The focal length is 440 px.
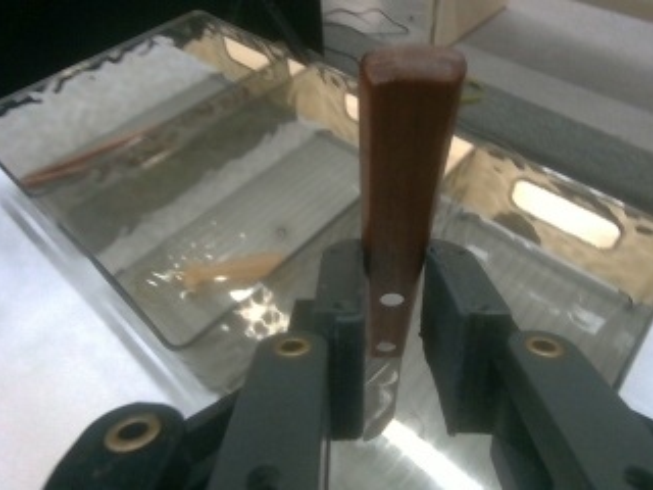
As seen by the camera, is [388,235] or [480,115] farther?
[480,115]

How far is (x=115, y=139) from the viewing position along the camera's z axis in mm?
495

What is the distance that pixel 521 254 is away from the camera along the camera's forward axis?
355 mm

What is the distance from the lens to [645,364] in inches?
11.51

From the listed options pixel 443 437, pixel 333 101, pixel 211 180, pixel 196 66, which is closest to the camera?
pixel 443 437

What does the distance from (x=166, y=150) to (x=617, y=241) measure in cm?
35.6

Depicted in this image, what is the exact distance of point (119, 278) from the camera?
1.231 ft

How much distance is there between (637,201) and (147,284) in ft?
4.606

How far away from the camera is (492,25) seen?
1.970m

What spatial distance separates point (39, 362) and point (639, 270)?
0.438m

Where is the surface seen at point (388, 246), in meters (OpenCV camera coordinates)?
(0.013, 0.000, 0.092)

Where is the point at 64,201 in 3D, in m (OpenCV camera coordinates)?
(-0.202, -0.034, 0.353)

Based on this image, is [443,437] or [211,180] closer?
[443,437]

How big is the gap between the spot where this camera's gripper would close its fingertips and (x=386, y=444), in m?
0.204

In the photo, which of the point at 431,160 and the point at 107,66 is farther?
the point at 107,66

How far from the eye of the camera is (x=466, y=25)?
192.9 centimetres

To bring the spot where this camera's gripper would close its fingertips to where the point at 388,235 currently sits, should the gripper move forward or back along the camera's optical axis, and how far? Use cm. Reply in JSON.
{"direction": "back", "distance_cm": 2.1}

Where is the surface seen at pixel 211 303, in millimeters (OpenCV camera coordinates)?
(-90, 46, 353)

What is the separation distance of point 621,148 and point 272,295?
1.551 metres

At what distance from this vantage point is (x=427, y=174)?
7.9 centimetres

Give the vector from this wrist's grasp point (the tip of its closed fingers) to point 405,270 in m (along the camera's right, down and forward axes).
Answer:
(0.001, -0.003, -0.014)

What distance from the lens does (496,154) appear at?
0.327 meters

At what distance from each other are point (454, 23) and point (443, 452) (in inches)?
77.38

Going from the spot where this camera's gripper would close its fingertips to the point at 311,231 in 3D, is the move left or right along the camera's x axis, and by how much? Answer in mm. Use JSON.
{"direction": "left", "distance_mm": 29}

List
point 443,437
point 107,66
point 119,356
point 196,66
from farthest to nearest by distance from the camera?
point 196,66 → point 107,66 → point 119,356 → point 443,437

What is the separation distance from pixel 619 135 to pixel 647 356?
1.457m

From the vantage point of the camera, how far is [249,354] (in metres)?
0.305
